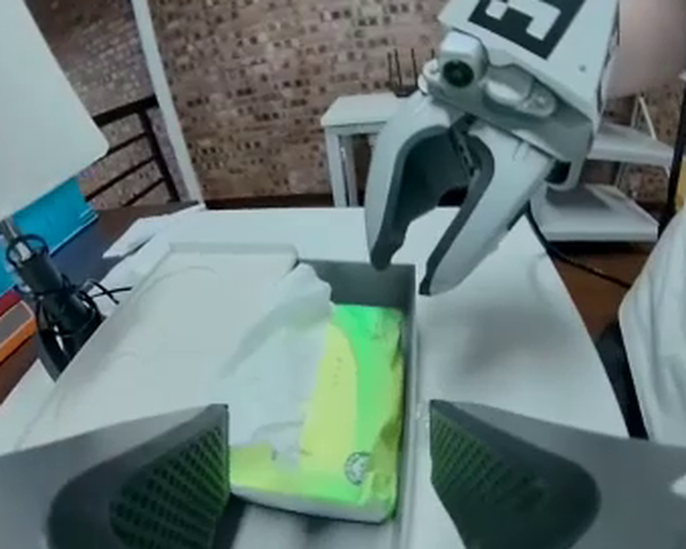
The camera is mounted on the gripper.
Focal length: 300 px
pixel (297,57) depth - 161.0cm
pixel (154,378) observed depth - 18.0cm
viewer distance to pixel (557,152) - 12.8cm
